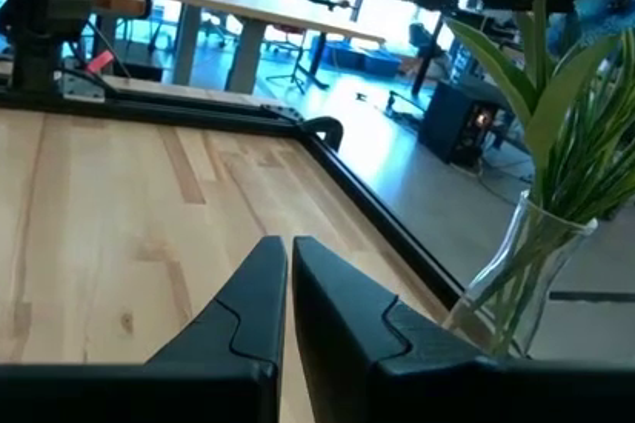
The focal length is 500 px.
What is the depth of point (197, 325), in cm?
6.7
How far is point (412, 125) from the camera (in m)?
3.920
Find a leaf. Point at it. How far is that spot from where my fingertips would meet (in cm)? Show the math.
Where the fingertips would meet: pixel (299, 261), depth ~ 10.9 cm
Leaf: pixel (515, 83), depth ~ 25.2 cm
Ahead = object depth - fingertip depth = 25.2 - 10.9 = 14.3 cm
Right of the fingertips ~ 12.4 cm
Down from the fingertips ~ -6.5 cm
Straight-line distance = sqrt(ahead**2 + right**2 + down**2) = sqrt(14.3**2 + 12.4**2 + (-6.5)**2) = 20.0 cm
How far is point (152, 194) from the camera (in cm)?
49.7
